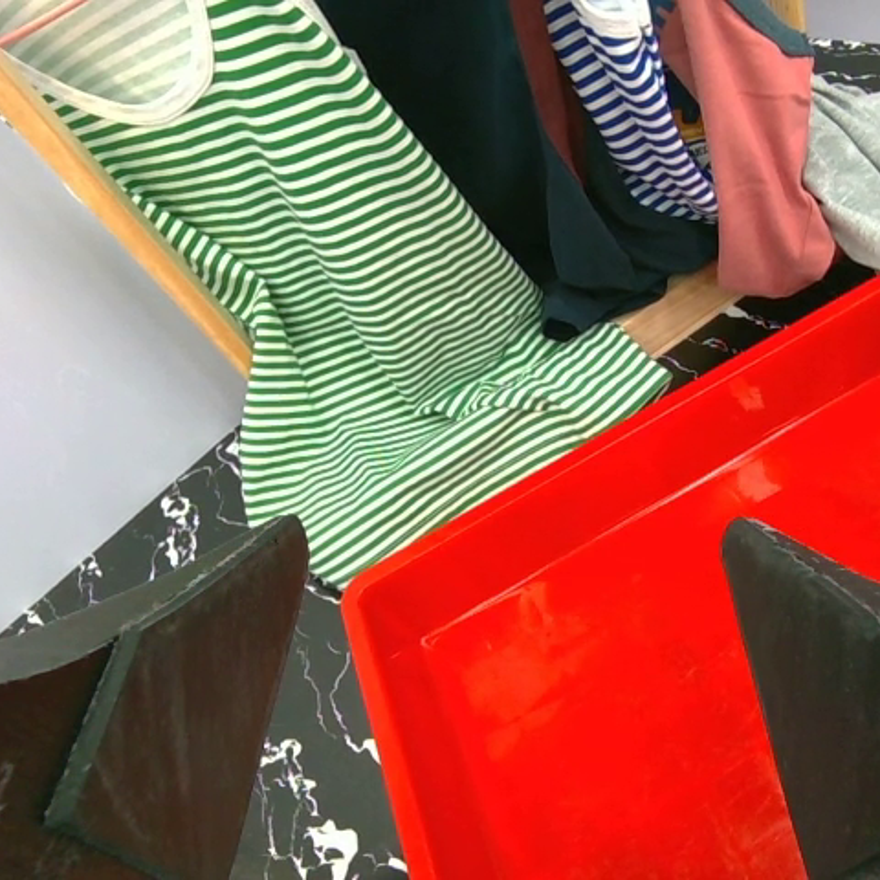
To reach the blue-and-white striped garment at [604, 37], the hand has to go right.
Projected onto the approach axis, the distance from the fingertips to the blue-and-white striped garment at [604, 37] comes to 28.9 centimetres.
